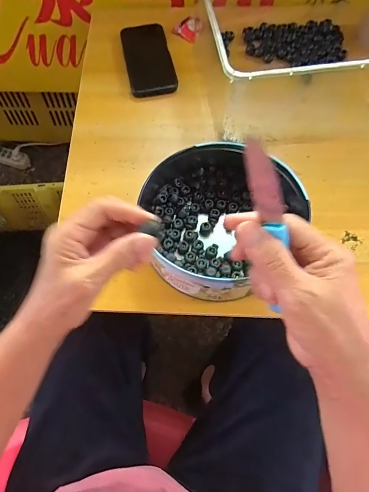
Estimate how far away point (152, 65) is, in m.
0.574
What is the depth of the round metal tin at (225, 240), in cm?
42.0
